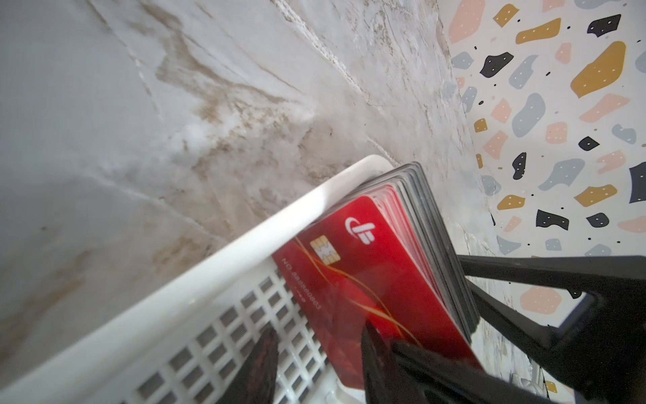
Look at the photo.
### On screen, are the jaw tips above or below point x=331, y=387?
above

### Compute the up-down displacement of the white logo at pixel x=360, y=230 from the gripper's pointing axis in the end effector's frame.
up 4.9 centimetres

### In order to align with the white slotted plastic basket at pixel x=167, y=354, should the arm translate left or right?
left

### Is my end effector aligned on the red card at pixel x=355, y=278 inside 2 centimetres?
nope

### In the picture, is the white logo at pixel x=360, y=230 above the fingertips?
yep

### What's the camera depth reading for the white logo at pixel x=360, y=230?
7.4 centimetres

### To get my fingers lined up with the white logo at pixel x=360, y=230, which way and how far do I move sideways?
right 1.3 centimetres

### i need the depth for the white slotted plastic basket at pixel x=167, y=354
7.2 centimetres

